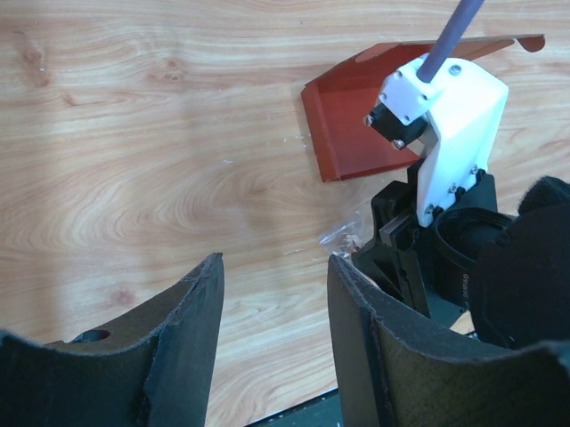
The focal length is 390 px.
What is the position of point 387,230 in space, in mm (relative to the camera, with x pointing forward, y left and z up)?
(199, -53, -9)

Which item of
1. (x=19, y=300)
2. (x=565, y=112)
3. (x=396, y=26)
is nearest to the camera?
(x=19, y=300)

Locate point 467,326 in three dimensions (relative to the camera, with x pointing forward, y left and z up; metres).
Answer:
(0.371, -0.175, -0.109)

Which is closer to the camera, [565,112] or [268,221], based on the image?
[268,221]

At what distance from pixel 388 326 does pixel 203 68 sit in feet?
0.896

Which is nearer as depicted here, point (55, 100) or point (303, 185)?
point (55, 100)

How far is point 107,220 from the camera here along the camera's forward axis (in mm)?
264

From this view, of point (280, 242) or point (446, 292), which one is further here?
point (280, 242)

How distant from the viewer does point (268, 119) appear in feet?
1.039

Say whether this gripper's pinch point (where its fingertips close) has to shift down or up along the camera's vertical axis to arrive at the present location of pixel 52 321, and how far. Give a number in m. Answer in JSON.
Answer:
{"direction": "down", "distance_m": 0.052}

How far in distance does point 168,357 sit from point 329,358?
267 millimetres

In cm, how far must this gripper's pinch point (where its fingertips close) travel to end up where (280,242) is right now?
16.0

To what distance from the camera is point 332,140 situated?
0.336 metres

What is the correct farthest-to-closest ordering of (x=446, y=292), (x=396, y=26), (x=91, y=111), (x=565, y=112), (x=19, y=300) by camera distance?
(x=565, y=112) → (x=396, y=26) → (x=91, y=111) → (x=19, y=300) → (x=446, y=292)

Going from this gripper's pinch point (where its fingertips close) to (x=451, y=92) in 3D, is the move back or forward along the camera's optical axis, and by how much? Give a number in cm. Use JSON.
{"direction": "forward", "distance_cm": 2.4}

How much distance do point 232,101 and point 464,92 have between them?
7.25 inches

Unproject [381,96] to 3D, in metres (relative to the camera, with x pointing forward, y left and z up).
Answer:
(0.181, -0.045, 0.055)

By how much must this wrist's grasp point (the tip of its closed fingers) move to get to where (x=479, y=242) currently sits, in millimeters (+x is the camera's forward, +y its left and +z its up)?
(37, -98, 5)

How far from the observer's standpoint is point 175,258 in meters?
0.278

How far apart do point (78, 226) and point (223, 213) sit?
0.328 ft

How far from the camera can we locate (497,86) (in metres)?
0.178

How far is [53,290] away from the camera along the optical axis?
9.73 inches

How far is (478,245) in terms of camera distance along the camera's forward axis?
18.6 cm

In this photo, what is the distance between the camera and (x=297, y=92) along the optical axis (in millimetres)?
329

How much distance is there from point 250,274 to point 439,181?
16.3cm

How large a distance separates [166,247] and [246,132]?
0.110 m

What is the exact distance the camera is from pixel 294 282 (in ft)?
1.018
